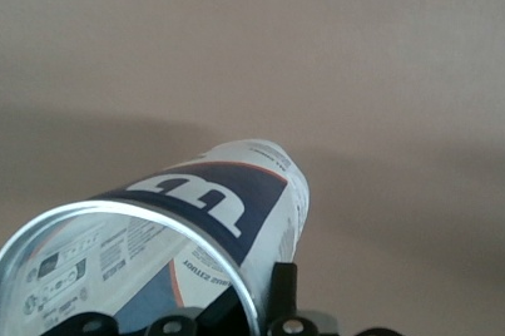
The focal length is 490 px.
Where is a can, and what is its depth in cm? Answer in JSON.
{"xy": [137, 252], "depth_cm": 20.4}
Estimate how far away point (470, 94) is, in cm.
45.7
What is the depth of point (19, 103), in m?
0.41
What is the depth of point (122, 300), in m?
0.18
